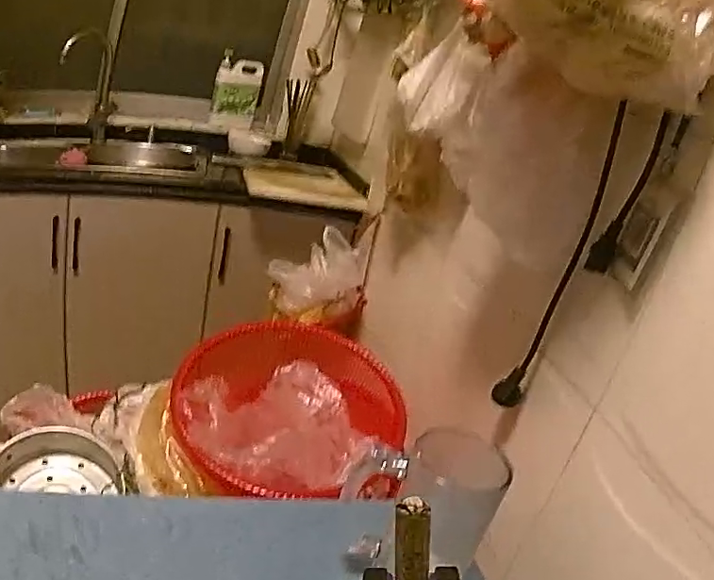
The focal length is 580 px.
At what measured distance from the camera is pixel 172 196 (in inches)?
50.22

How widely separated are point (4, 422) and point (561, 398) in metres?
0.780

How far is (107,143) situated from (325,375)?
1054mm

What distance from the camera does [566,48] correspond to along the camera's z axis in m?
0.444

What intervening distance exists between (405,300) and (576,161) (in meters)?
0.548

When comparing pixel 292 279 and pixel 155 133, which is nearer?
pixel 292 279

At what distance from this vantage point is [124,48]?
1.655 m

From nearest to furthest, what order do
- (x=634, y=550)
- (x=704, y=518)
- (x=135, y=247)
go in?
1. (x=704, y=518)
2. (x=634, y=550)
3. (x=135, y=247)

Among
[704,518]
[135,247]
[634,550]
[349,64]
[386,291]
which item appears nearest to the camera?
[704,518]

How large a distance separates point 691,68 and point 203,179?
1.130 meters

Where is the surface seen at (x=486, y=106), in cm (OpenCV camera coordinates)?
(12.5, -19.2, 55.9)

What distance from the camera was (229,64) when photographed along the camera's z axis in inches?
66.38

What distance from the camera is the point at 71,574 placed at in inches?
14.98

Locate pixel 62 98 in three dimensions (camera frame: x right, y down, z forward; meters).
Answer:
(-0.946, -0.678, 1.655)

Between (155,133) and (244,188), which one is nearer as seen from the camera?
(244,188)

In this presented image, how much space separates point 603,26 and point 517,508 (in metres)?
0.526

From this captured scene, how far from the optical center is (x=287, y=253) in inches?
54.79

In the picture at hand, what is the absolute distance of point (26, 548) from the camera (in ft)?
1.275

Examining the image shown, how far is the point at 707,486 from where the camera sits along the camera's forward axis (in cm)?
38.2

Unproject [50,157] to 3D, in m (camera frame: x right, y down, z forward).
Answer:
(-0.788, -0.389, 1.340)

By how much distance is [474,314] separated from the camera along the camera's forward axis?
810mm

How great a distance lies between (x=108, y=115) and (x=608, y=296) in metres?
1.572

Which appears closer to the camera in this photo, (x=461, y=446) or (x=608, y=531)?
(x=461, y=446)
